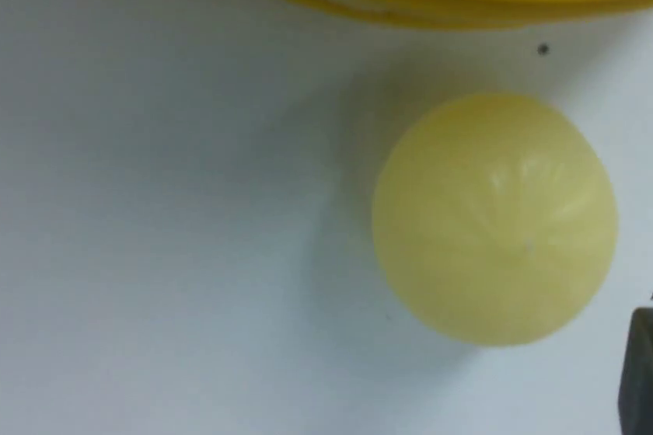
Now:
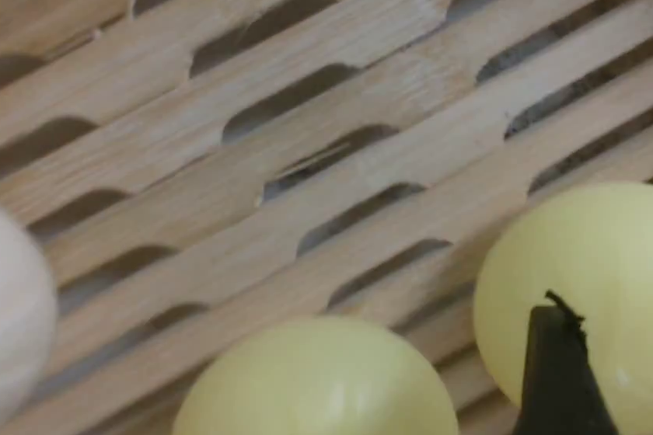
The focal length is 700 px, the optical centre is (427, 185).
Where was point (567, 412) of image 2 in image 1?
on the gripper
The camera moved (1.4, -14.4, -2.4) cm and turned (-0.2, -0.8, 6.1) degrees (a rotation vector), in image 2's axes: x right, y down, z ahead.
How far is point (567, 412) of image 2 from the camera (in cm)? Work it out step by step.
Match in image 1: it moves with the camera, so can't triangulate
Depth by eye ≈ 8.6 cm
